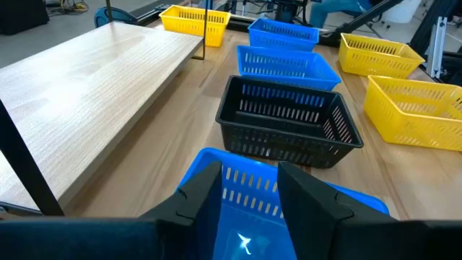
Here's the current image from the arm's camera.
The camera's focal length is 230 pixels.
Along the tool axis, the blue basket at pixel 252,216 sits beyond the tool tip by 8.7 centimetres.
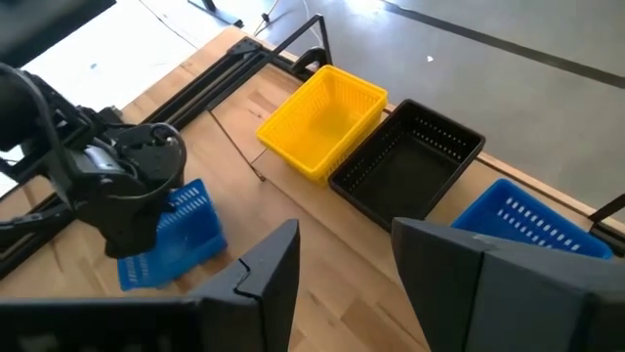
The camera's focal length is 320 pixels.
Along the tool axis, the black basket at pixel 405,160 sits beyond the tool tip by 34.1 centimetres.
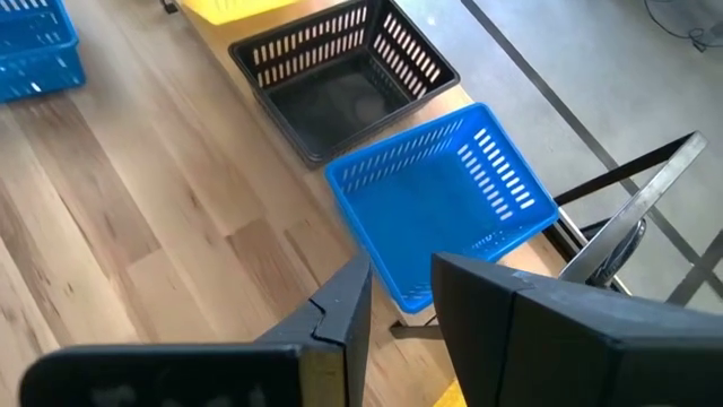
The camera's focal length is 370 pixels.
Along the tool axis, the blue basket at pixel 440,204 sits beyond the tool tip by 23.0 centimetres.
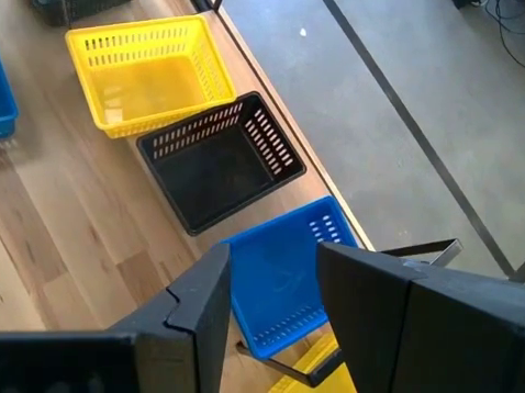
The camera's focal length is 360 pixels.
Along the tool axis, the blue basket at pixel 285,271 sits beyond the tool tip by 27.5 centimetres.
